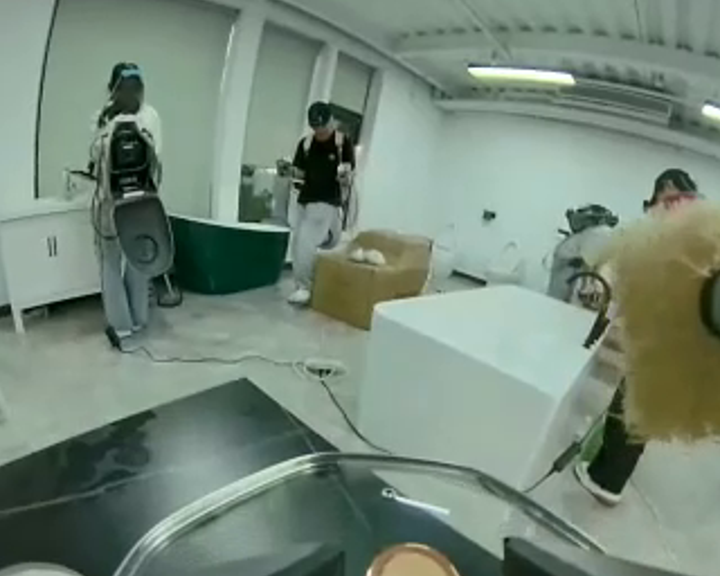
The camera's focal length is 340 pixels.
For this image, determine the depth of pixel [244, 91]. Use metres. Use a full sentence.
The depth of pixel [244, 91] is 3.4 meters.
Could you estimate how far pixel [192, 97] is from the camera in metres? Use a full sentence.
Relative to the camera, pixel [192, 97] sits at a depth of 3.2 meters.
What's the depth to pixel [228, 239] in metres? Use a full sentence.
The camera is separated from pixel [228, 239] by 3.0 meters.
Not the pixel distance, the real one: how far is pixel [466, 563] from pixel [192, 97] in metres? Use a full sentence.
The estimated distance from pixel [192, 97] to pixel [466, 563] is 4.0 meters.
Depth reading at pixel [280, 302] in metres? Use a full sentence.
The z-distance from the camera to pixel [280, 302] is 3.0 meters.
